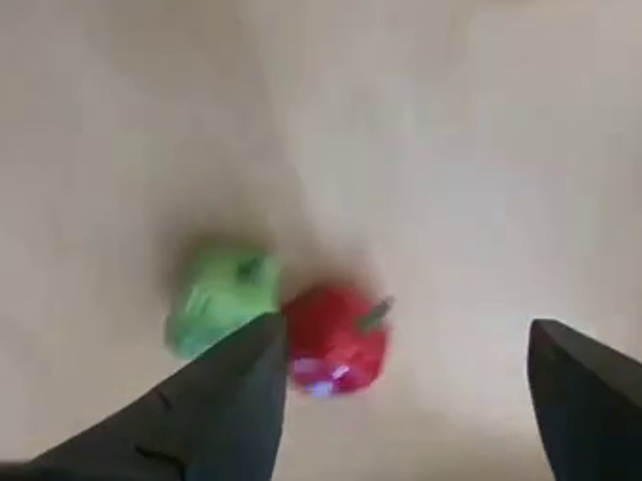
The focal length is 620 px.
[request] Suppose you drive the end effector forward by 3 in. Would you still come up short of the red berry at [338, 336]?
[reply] no
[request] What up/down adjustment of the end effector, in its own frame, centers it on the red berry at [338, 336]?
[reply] down: 1.1 in
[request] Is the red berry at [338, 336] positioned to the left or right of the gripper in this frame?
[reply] left
